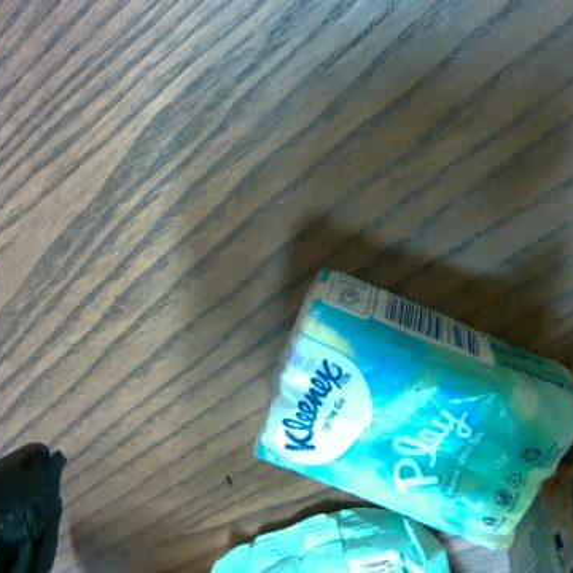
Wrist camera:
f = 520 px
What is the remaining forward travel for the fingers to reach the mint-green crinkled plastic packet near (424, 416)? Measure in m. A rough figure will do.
0.03
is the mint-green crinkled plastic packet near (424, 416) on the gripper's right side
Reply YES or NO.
YES.
